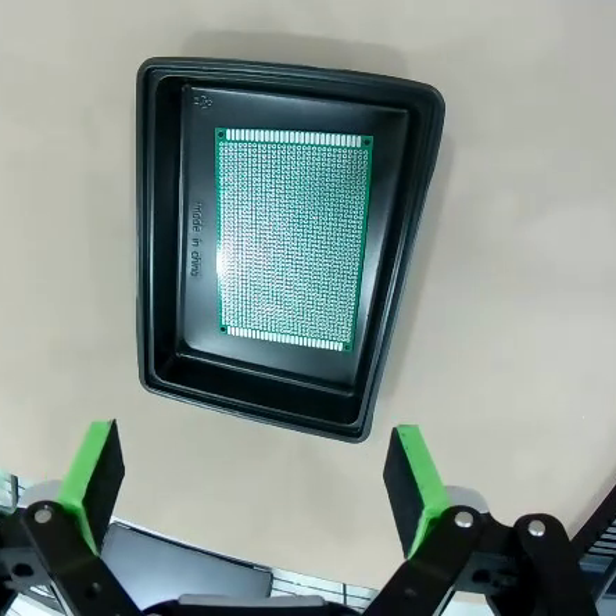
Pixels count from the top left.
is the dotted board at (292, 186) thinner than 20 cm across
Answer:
yes
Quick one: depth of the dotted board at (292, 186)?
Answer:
24.7 cm
